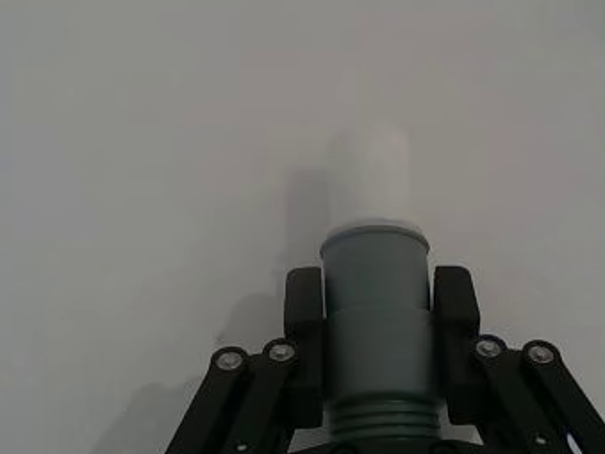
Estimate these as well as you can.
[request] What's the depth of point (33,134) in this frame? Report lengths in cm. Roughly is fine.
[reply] Approximately 22 cm
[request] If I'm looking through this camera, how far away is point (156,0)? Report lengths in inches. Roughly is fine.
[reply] Approximately 10 in
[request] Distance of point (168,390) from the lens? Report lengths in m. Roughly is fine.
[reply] Approximately 0.19 m
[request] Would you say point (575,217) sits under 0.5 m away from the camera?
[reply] Yes
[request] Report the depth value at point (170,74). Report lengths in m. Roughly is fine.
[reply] Approximately 0.23 m
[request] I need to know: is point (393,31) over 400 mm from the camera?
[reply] No
